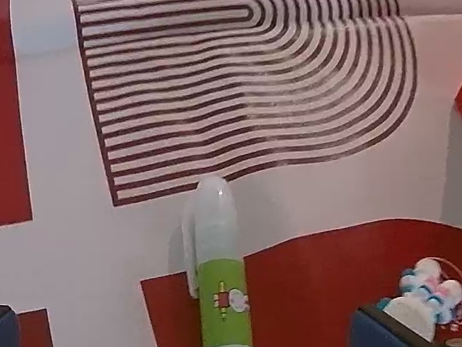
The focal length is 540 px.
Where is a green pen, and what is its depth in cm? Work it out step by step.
Location: (224, 329)
Endpoints: (200, 322), (250, 315)
Size in pixels = √((250 − 200)² + (322 − 315)²) = 50 px
Real size ≈ 1.9 cm
Depth = focal length × real size ÷ size in pixels = 540 × 1.9 ÷ 50 = 20.5 cm
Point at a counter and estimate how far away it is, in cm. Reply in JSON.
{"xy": [63, 165], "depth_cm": 24.8}
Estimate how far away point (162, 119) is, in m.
0.269
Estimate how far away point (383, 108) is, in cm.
29.2
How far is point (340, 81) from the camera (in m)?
0.300
